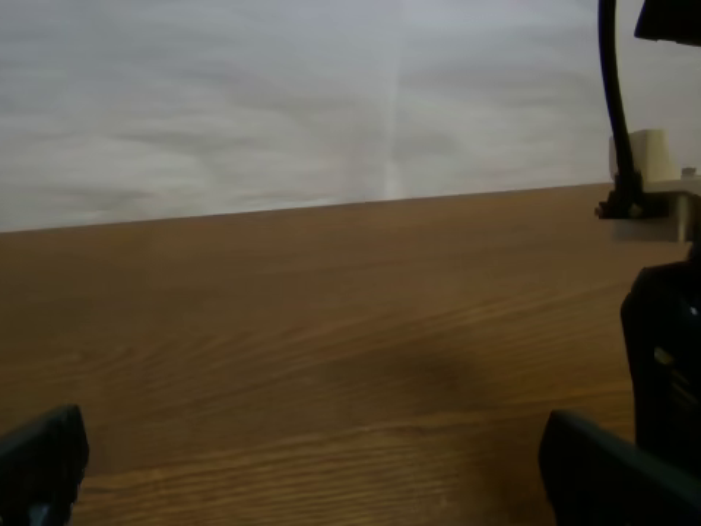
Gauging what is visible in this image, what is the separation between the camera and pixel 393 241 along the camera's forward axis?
0.576m

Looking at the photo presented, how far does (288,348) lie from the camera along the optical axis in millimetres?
393

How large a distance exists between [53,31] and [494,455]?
57.2 cm

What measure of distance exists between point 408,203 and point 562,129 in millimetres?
255

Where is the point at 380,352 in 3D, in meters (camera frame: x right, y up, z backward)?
(0.024, -0.074, -0.396)

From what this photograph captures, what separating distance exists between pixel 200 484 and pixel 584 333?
1.125 ft

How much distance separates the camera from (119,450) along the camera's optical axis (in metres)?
0.293

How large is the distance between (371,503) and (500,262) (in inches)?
13.41

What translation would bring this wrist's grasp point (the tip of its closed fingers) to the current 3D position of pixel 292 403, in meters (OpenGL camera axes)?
(-0.033, -0.066, -0.244)

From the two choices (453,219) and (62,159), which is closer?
(62,159)

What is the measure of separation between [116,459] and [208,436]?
0.059 meters

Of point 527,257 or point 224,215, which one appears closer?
point 527,257

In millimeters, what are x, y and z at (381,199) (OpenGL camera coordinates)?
(44, 92, -693)

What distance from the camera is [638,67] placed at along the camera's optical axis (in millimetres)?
703

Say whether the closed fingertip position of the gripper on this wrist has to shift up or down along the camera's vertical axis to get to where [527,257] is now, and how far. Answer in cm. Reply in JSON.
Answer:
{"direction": "up", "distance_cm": 4.2}

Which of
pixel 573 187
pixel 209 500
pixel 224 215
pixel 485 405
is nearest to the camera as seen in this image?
pixel 209 500

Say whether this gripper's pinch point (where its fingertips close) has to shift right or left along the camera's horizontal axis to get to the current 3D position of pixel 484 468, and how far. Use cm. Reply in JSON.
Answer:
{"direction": "right", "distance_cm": 9.1}

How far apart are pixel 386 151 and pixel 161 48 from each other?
310 mm

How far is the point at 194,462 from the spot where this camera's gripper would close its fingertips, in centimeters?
23.3

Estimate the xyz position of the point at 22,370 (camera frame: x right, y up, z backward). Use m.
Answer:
(-0.259, -0.085, -0.350)

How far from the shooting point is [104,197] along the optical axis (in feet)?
1.884

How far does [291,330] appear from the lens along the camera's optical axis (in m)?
0.415

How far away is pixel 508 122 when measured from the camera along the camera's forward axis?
687 millimetres

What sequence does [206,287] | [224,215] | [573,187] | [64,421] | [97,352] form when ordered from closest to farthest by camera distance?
[64,421]
[97,352]
[206,287]
[224,215]
[573,187]

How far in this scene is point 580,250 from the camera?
57.7cm

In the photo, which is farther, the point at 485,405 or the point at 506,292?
the point at 506,292

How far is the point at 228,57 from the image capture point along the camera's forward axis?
0.540m
